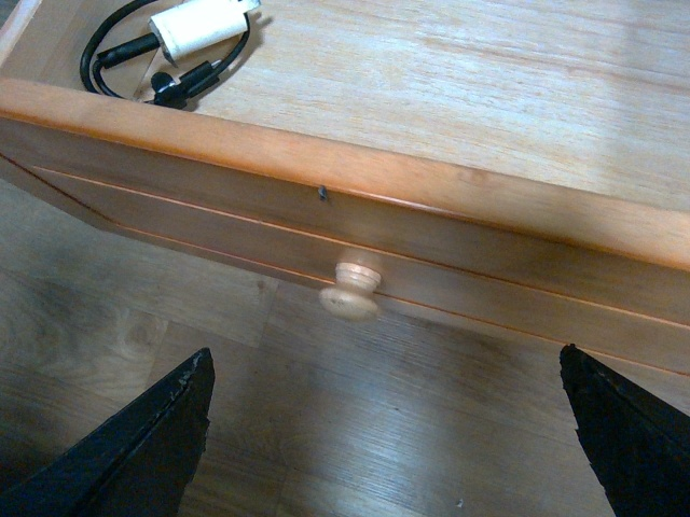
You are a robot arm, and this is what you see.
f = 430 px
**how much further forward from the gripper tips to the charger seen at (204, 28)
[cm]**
18.6

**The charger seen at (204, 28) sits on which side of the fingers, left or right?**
left

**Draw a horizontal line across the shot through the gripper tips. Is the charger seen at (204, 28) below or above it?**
above

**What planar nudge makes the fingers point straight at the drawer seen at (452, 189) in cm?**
1.7 to the right, then 3.5 up

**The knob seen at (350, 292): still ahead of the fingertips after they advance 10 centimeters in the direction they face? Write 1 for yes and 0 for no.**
0

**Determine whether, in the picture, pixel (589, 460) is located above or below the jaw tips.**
below

